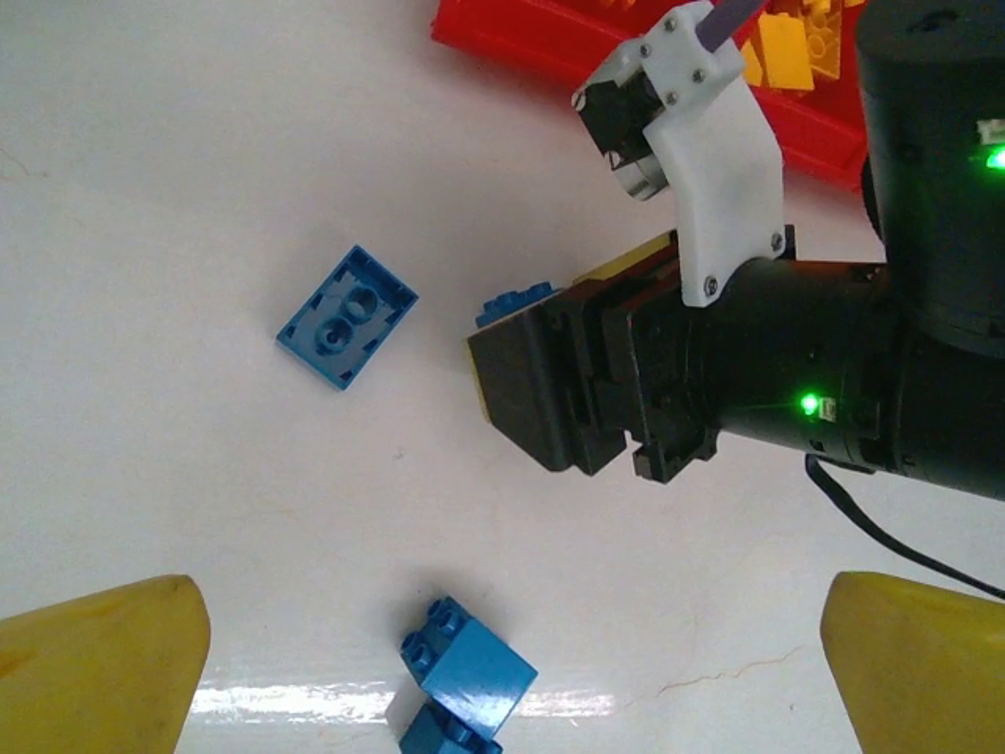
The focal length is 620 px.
Test: the blue lego at column 350, row 314 width greater than 1.6 centimeters? Reply YES or NO.
YES

how long is the blue brick at column 459, row 660
4.7 centimeters

What does the blue brick at column 459, row 660 measure across?
3.1 centimeters

please estimate depth for the red tray
25.8 centimeters

Please, the length of the blue lego at column 350, row 314?
4.6 centimeters

Let me know the depth of the blue lego at column 350, row 314.
23.6 centimeters

